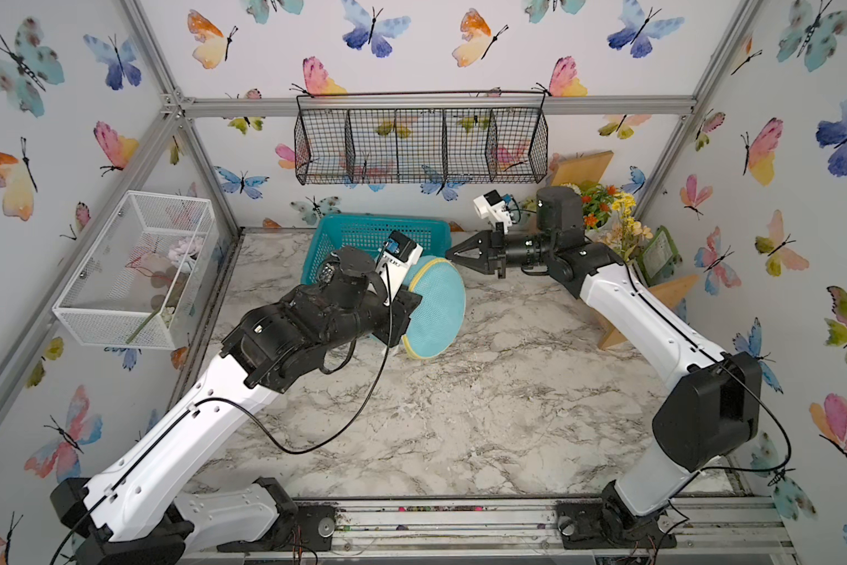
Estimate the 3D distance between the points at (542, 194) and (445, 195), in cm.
54.4
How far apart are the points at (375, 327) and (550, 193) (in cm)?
34.1
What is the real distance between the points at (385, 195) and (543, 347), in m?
0.585
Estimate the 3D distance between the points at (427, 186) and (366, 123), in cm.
26.1
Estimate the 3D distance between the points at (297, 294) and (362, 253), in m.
0.086
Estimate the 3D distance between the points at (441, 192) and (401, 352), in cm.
46.4
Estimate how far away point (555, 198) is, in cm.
62.6
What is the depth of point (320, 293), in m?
0.442
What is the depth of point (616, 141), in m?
1.045
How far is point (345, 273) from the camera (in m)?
0.440
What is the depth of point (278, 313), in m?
0.449
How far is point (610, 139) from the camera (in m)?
1.045
